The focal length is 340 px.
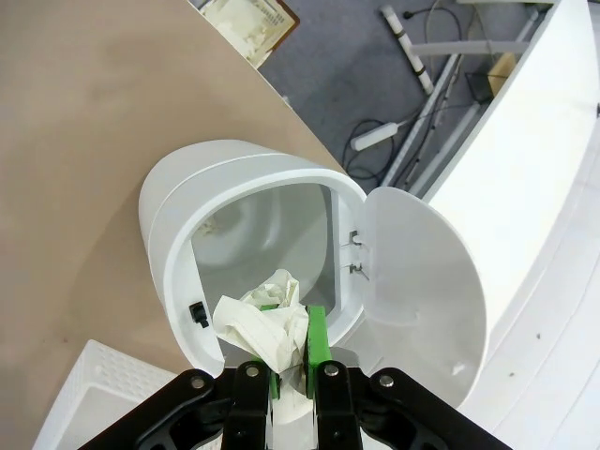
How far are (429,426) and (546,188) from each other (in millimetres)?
883

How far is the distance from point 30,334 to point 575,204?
1741 millimetres

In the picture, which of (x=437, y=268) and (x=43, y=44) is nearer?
(x=437, y=268)

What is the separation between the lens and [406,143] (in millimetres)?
1591

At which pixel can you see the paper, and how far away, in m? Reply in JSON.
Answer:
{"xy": [261, 323], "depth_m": 0.118}

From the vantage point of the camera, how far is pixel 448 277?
0.426 ft

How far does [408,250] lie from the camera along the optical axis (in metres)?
0.158

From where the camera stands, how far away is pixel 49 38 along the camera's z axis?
0.559 ft

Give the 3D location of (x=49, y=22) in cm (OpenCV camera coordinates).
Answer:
(-18.6, -15.6, 16.4)

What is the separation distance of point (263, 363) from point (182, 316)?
0.081 m

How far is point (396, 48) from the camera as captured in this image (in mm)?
1393

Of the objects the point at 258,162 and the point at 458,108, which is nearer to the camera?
the point at 258,162

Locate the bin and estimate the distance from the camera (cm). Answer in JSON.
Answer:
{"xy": [178, 220], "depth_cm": 15.5}

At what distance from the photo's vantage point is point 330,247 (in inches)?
9.42

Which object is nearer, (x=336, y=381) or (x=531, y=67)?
(x=336, y=381)

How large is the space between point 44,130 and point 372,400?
0.884 ft

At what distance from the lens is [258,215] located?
314mm

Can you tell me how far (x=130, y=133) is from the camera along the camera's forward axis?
0.234 metres

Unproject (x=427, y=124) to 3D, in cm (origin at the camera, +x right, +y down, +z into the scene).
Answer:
(66.0, -56.9, 164.3)
